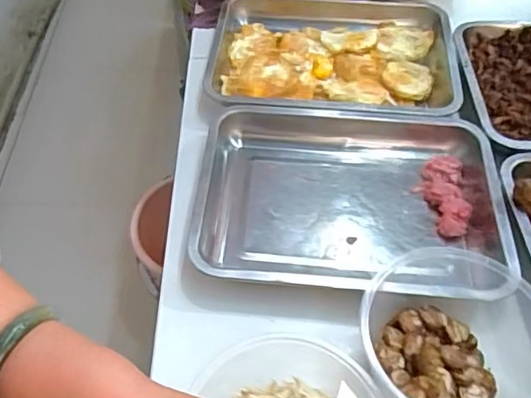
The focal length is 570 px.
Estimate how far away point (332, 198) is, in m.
0.66
